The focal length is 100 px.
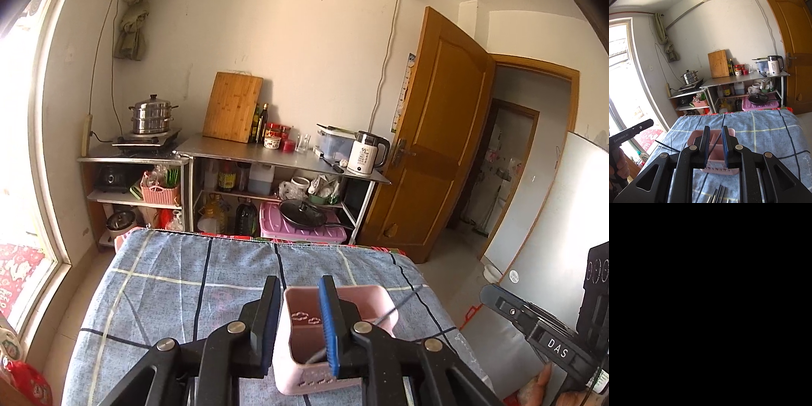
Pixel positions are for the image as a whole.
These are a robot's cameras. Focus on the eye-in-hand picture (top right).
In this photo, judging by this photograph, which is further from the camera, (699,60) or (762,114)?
(699,60)

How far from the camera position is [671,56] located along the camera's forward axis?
1591mm

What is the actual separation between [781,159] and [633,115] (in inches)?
172.89

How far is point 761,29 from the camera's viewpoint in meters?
1.024

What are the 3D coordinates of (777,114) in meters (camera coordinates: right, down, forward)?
(0.358, 0.069, 0.417)

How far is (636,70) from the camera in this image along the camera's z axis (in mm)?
1084

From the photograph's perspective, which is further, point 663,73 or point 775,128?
point 663,73

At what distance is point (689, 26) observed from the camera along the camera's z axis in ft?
4.363

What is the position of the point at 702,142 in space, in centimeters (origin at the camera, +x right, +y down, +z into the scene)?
(-0.8, 3.9, 8.5)

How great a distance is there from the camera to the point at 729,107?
1.657 metres

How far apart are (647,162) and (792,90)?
1710mm

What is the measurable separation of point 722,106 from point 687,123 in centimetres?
99.5

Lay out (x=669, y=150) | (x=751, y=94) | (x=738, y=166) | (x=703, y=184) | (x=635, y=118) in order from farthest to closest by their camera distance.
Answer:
1. (x=635, y=118)
2. (x=751, y=94)
3. (x=669, y=150)
4. (x=703, y=184)
5. (x=738, y=166)

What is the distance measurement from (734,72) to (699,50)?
71.1cm

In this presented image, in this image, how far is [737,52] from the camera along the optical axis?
1351 millimetres

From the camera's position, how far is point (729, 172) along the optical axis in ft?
0.837

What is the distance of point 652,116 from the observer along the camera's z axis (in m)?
1.489
